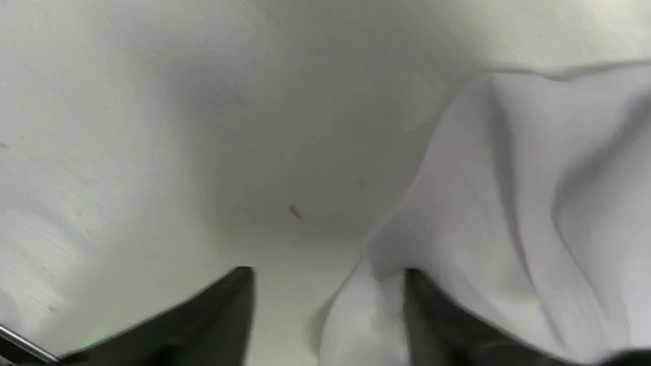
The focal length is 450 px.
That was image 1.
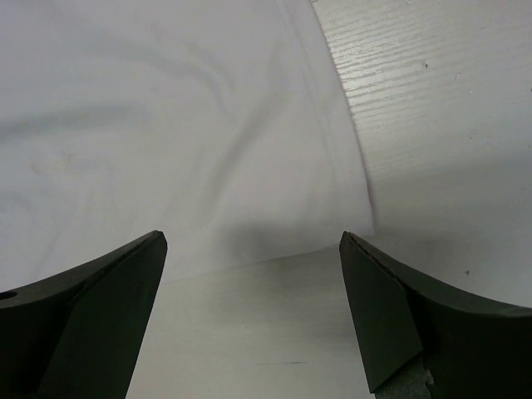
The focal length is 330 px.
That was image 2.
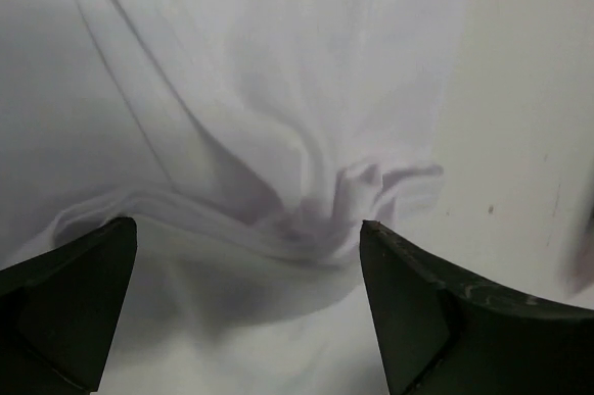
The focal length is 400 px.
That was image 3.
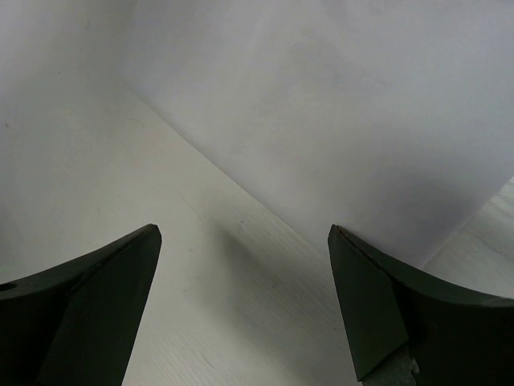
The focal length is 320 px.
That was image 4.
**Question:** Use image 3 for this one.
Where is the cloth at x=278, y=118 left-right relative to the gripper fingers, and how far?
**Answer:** 13 mm right

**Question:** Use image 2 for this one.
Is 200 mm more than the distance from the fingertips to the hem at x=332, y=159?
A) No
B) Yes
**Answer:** B

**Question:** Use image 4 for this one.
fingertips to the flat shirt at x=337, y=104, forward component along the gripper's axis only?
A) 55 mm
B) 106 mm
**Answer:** A

